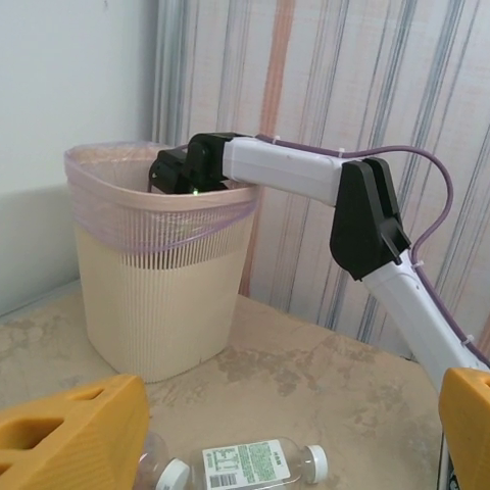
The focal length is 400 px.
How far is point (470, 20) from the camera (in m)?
0.623
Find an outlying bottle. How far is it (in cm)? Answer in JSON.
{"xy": [262, 464], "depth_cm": 45.2}
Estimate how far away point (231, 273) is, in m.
0.608
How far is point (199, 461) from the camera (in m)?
0.442
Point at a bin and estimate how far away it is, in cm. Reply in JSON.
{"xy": [162, 257], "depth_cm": 49.7}
